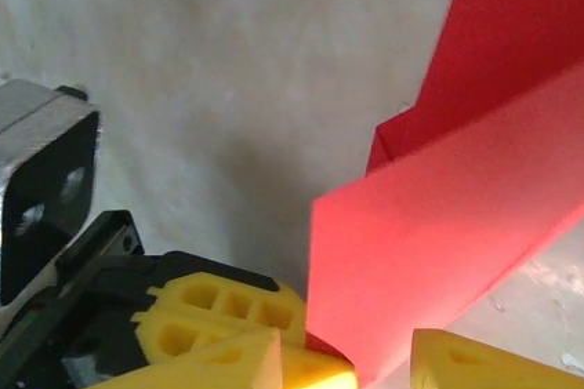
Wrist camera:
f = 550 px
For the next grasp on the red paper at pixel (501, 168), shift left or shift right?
Right.
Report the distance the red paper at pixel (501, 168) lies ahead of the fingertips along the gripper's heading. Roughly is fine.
0.04 metres.
